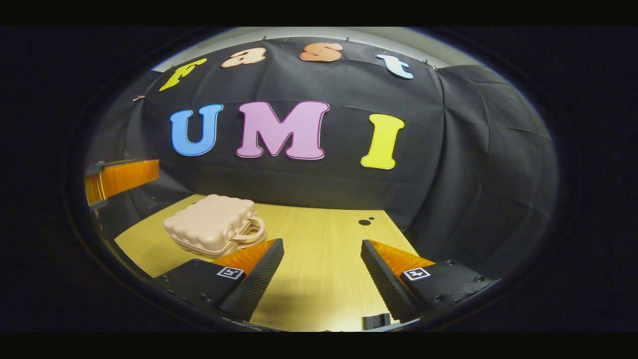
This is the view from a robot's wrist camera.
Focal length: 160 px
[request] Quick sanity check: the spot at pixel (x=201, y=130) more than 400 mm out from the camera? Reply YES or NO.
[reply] YES
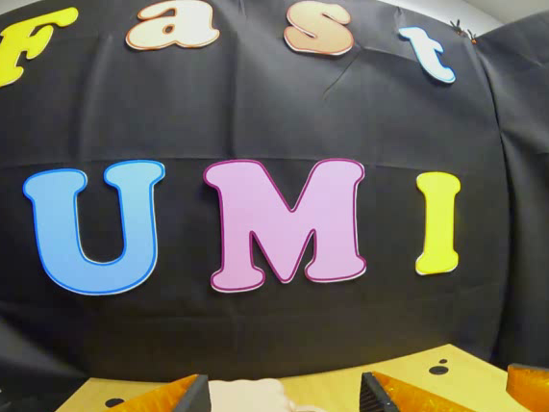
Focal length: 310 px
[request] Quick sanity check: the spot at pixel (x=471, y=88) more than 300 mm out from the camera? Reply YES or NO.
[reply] YES
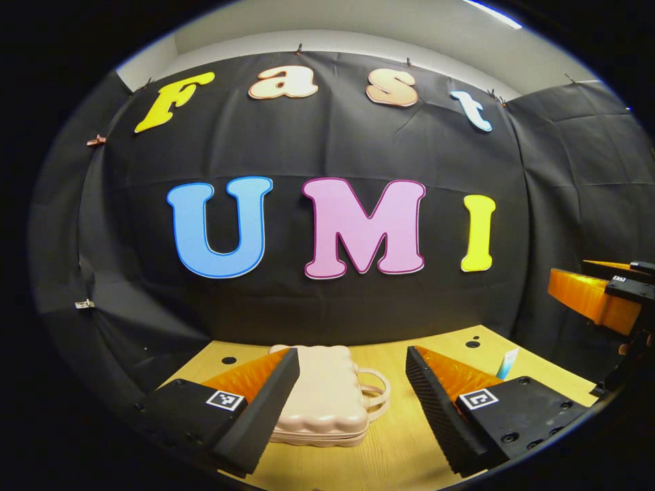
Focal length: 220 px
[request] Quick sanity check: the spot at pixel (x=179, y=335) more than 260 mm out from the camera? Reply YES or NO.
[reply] YES
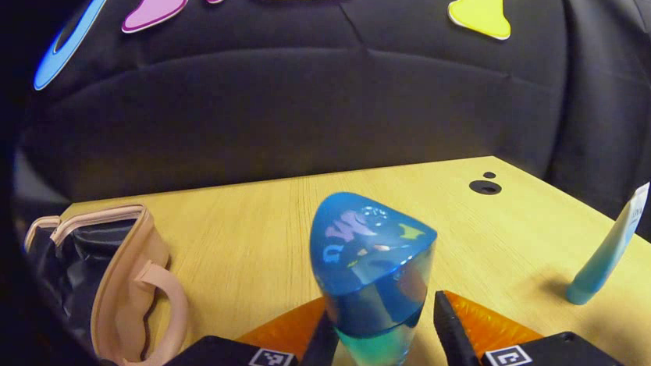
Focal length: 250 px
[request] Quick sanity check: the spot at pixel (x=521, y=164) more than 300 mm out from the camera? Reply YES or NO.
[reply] YES
